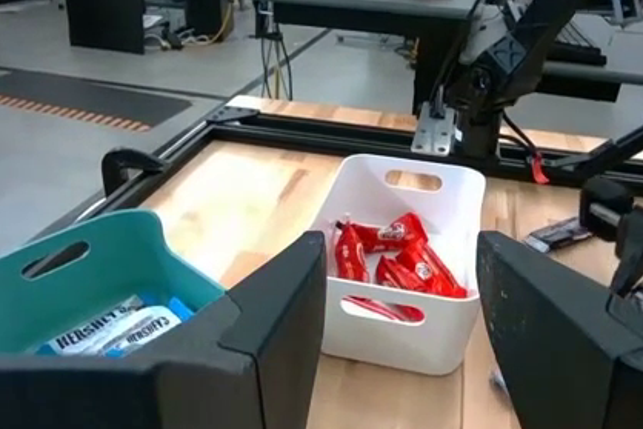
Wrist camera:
The vertical component of the teal bin at pixel (9,308)'s offset from the gripper axis, in the wrist image, is 156 millimetres down.
Projected onto the approach axis, the distance from the fingertips to the teal bin at pixel (9,308) comes to 192 millimetres.
